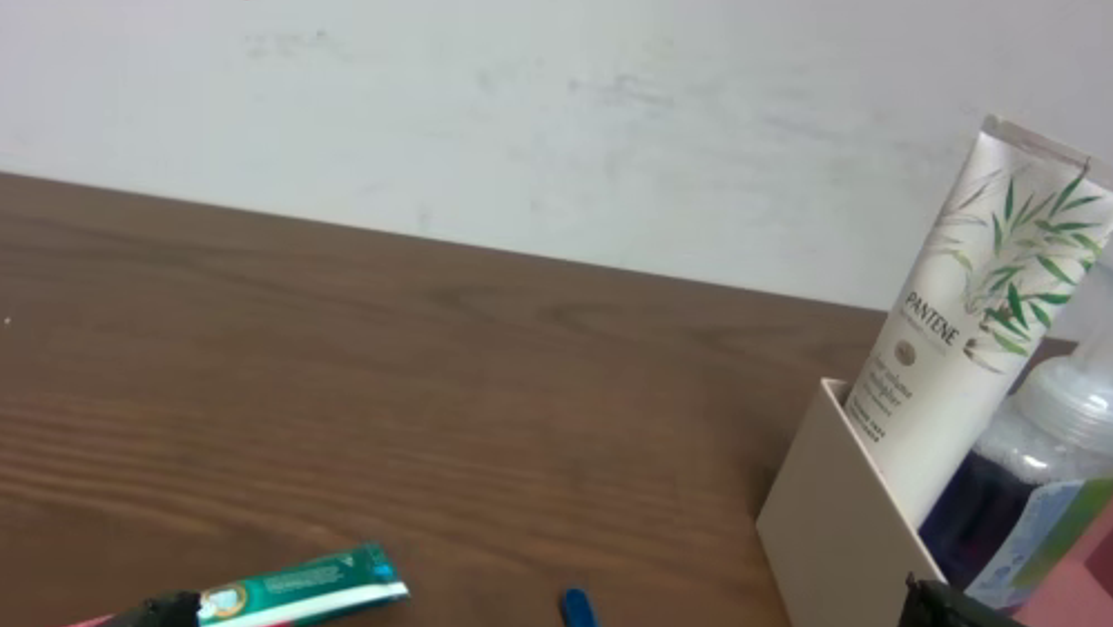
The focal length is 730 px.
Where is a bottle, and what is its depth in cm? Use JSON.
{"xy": [1033, 485], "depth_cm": 28.0}
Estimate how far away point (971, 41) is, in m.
0.53
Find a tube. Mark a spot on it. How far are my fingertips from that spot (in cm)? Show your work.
Where the fingertips would meet: pixel (530, 625), depth: about 9.5 cm
Tube: pixel (1038, 201), depth: about 23.5 cm
Ahead = object depth - fingertip depth = 23.5 - 9.5 = 14.0 cm
Right of the fingertips: about 16.5 cm
Down from the fingertips: about -8.8 cm
Total distance = sqrt(ahead^2 + right^2 + down^2) = sqrt(14.0^2 + 16.5^2 + (-8.8)^2) = 23.4 cm
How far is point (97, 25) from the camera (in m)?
0.51
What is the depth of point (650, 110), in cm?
55.0
